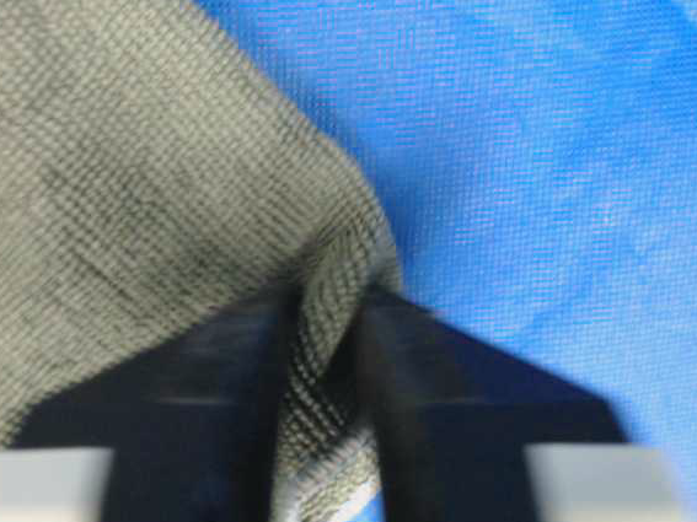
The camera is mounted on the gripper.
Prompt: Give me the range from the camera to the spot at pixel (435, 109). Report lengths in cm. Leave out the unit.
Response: 16.4

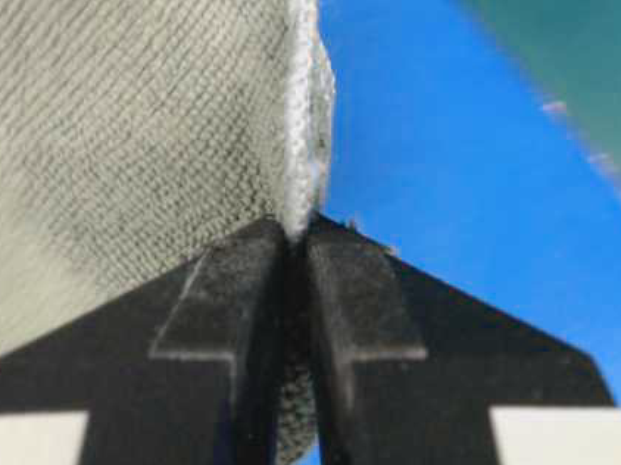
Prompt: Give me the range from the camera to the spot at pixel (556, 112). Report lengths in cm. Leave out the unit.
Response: 28.1

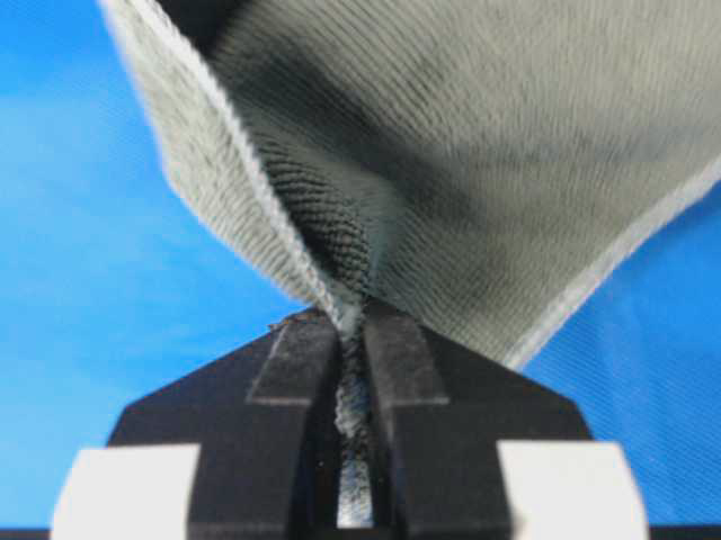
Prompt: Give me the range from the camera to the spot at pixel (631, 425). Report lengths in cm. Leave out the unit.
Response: 20.5

